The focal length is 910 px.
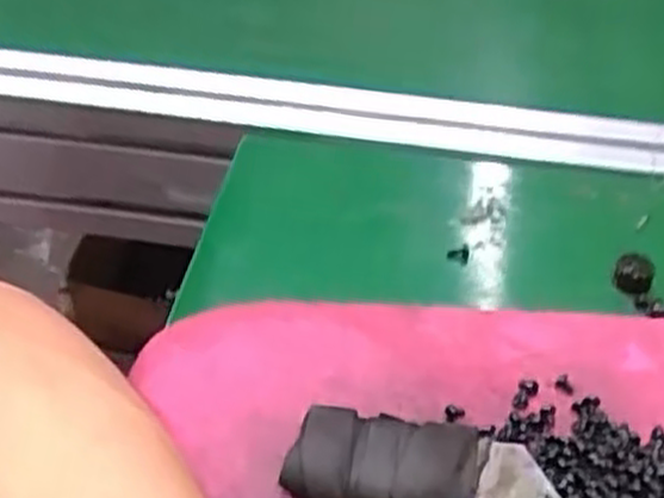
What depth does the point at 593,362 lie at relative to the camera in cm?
30.2

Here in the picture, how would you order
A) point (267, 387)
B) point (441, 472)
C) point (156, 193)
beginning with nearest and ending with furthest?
point (441, 472), point (267, 387), point (156, 193)

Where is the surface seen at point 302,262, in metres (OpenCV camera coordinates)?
(-0.012, 0.006, 0.370)

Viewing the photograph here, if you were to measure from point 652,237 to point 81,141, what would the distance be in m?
0.27

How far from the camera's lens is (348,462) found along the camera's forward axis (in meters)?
0.25

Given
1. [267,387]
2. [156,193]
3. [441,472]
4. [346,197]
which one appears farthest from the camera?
[156,193]

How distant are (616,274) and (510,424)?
94 mm

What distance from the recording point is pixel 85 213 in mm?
480

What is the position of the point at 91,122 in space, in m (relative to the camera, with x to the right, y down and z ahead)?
(-0.117, -0.061, 0.446)

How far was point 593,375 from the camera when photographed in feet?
0.98

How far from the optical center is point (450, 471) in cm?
24.5

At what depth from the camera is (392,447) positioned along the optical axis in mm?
253

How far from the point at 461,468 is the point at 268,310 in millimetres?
100

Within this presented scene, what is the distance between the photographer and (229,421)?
0.922 feet

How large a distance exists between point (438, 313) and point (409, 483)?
0.09 meters

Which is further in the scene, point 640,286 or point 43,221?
point 43,221

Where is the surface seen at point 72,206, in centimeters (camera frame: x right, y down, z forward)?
(-13.6, -2.2, 48.0)

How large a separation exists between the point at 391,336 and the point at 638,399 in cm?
8.3

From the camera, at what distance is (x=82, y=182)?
46.8cm

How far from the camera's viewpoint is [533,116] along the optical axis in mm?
440

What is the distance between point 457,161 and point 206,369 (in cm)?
16.1

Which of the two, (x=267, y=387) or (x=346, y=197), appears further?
(x=346, y=197)

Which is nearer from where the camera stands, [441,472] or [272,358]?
[441,472]
